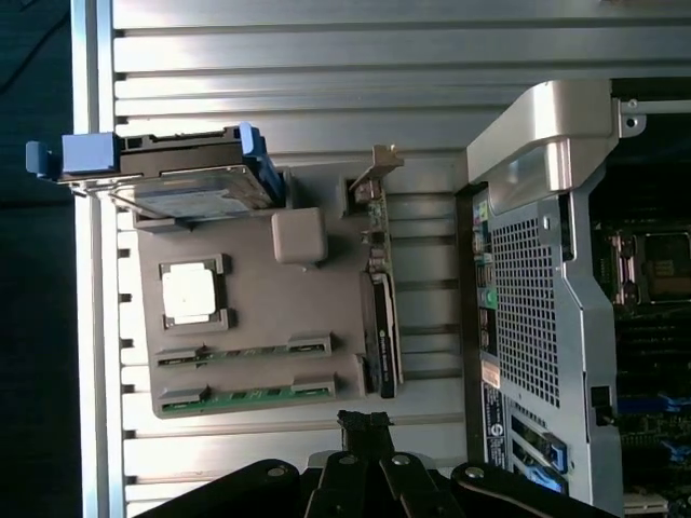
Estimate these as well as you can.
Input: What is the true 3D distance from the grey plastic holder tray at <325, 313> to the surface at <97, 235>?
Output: I'd say 21.7 centimetres.
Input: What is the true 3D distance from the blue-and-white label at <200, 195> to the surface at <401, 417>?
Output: I'd say 25.1 centimetres.
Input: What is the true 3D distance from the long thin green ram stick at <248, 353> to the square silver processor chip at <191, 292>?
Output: I'd say 7.0 centimetres.
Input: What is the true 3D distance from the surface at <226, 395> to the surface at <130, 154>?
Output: I'd say 21.5 centimetres.
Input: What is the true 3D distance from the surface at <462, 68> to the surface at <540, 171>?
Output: I'd say 20.0 centimetres.
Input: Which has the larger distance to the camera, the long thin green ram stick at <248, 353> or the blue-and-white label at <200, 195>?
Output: Probably the long thin green ram stick.
